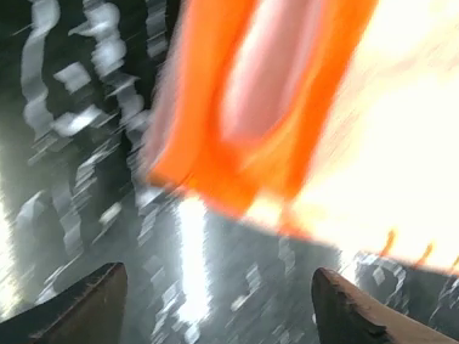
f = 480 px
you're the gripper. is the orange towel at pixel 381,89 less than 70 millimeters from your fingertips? No
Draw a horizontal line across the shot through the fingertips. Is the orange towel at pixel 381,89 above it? Yes
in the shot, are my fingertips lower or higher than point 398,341 Higher
